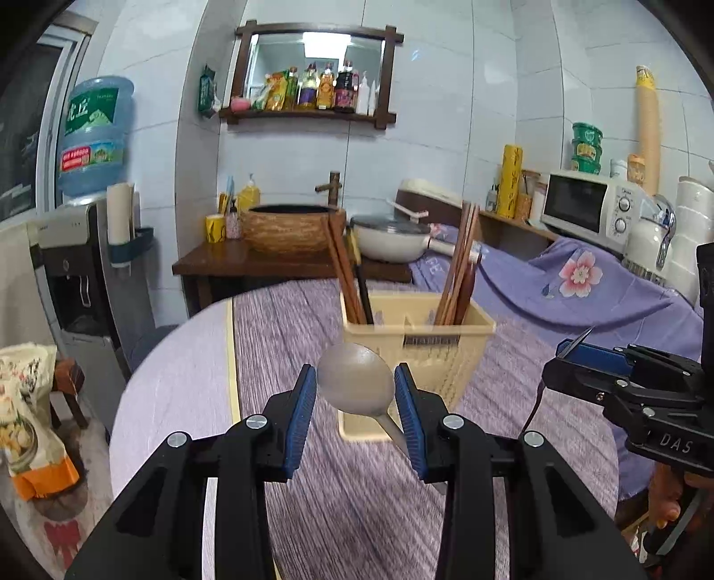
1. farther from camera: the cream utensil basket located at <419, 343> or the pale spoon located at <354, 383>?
cream utensil basket
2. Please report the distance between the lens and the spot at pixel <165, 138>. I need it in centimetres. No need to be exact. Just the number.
61
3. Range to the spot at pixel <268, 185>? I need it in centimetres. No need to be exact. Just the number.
111
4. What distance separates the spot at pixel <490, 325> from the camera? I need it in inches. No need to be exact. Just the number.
9
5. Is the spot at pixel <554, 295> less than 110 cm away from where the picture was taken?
Yes
